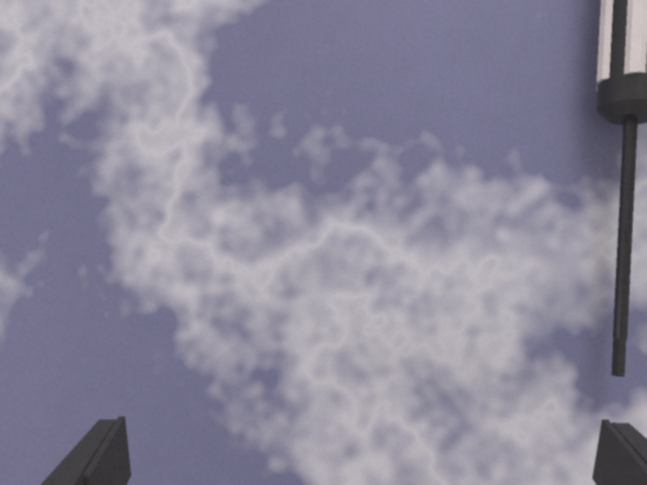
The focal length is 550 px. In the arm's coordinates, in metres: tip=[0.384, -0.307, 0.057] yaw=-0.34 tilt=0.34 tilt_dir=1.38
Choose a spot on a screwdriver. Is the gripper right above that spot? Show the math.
Screwdriver: at (628, 111)
Spot straight below the gripper: (359, 399)
Gap right in the picture ≈ 0.071 m
Gap up in the picture ≈ 0.080 m
Picture right, in the arm's axes = (cos(yaw), sin(yaw)) = (cos(-0.34), sin(-0.34)) = (0.943, -0.333)
Picture up, in the arm's axes = (-sin(yaw), cos(yaw)) = (0.333, 0.943)
Move = gap right * picture right + gap up * picture up = 0.071 * (0.943, -0.333) + 0.080 * (0.333, 0.943) = (0.094, 0.052) m
Goal = tip + move = (0.384, -0.307) + (0.094, 0.052) = (0.478, -0.255) m
Distance to move = sqrt(0.094^2 + 0.052^2) = 0.107 m
Lined up (within 0.02 m)? 0.107 >= 0.02, so no
